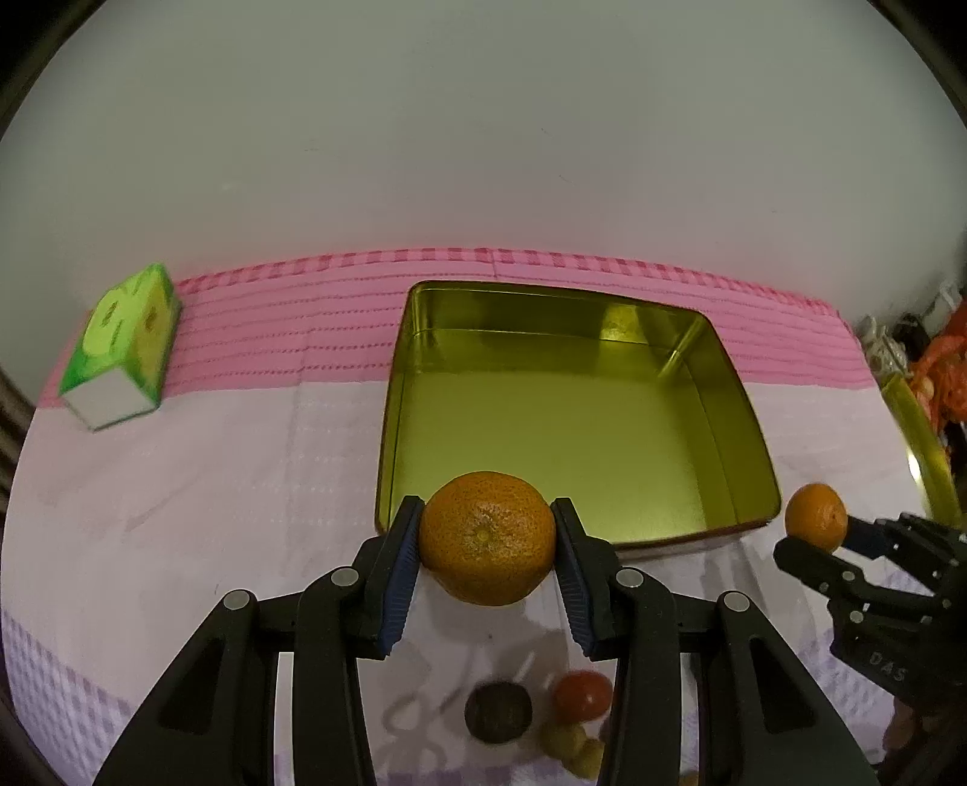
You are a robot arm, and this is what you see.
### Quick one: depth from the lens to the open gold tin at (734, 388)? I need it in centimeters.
22.3

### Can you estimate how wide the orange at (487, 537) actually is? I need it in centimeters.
3.8

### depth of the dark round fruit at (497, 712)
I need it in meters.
0.125

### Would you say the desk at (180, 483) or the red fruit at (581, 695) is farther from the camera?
desk

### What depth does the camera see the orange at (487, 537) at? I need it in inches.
3.7

